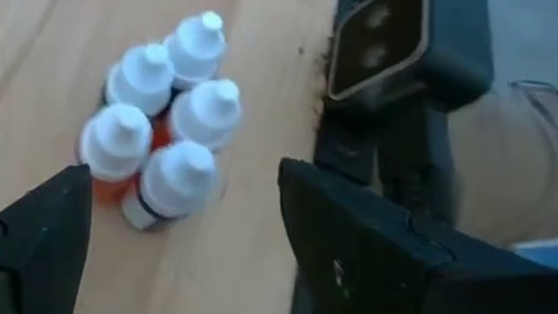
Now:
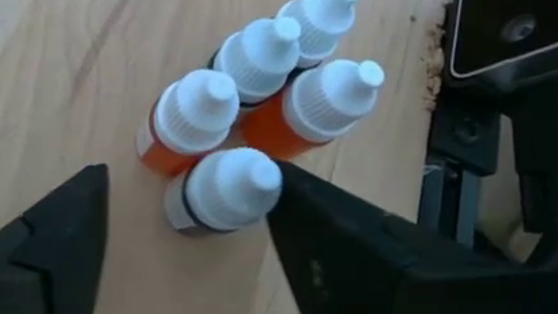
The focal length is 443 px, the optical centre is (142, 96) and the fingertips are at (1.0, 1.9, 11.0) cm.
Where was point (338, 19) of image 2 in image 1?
[208, 47]
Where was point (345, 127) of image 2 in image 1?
[217, 140]
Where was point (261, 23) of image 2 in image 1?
[138, 50]
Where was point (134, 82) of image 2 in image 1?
[43, 105]
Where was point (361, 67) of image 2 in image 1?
[220, 85]
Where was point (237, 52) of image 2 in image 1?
[120, 75]
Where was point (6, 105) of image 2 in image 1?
out of view
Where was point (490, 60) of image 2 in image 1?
[353, 83]
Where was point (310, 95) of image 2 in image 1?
[185, 112]
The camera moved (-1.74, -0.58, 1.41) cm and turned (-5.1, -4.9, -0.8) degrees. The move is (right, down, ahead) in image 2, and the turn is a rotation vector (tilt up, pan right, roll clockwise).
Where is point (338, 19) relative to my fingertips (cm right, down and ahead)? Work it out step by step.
In image 1: (208, 47)
Lens distortion: small
Corrected for the turn = (208, 47) rotated by (5.1, 4.9, 0.8) degrees = (250, 7)
Shift in x = 250 - 338 = -88 px
Pixels from centre = 250 - 142 = 108 px
Depth = (focal length * move right - pixels from centre * move ahead) / shift = (443 * (-1.74) - 108 * 1.41) / (-88) = (-770.82 - 152.28) / (-88) = -923.1 / (-88) = 10.5 cm
Right of the camera = (x - centre x) * depth / focal length = (338 - 142) * 10.5 / 443 = 4.6 cm
Down from the camera = (y - centre y) * depth / focal length = (19 - 96) * 10.5 / 443 = -1.8 cm
From the fingertips = (right, down, depth) - fingertips = (4.6, -1.8, 10.5) - (1.0, 1.9, 11.0) = (3.6, -3.7, -0.5) cm
Would the fingertips close on that exact spot? no
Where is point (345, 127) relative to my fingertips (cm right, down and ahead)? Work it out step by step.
In image 1: (217, 140)
Lens distortion: small
Corrected for the turn = (217, 140) rotated by (5.1, 4.9, 0.8) degrees = (256, 102)
Shift in x = 256 - 345 = -89 px
Pixels from centre = 256 - 142 = 114 px
Depth = (focal length * move right - pixels from centre * move ahead) / shift = (443 * (-1.74) - 114 * 1.41) / (-89) = (-770.82 - 160.74) / (-89) = -931.56 / (-89) = 10.5 cm
Right of the camera = (x - centre x) * depth / focal length = (345 - 142) * 10.5 / 443 = 4.8 cm
Down from the camera = (y - centre y) * depth / focal length = (127 - 96) * 10.5 / 443 = 0.7 cm
From the fingertips = (right, down, depth) - fingertips = (4.8, 0.7, 10.5) - (1.0, 1.9, 11.0) = (3.8, -1.2, -0.5) cm
Would the fingertips close on that exact spot? maybe
